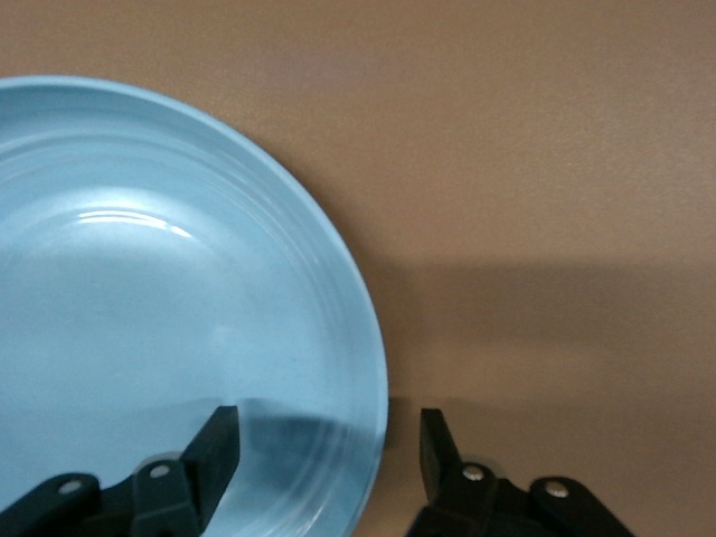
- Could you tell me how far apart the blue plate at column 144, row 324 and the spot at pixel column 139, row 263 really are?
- Roughly 2.2 centimetres.
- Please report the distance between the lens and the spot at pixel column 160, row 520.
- Approximately 8.8 centimetres.
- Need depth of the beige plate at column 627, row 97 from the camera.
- This photo doesn't show any beige plate.
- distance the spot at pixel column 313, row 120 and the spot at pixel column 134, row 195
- Estimated: 6.7 centimetres.
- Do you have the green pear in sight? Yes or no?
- No.
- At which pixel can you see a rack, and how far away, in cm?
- The camera can't see the rack from here.
